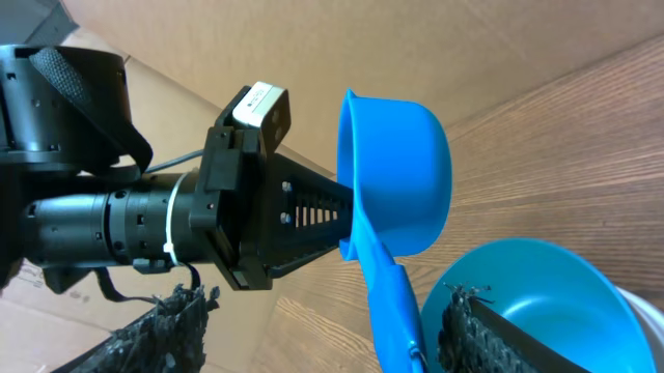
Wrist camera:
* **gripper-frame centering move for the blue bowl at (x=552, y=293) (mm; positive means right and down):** 166, 106
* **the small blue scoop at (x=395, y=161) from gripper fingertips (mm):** 74
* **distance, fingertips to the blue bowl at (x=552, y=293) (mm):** 232
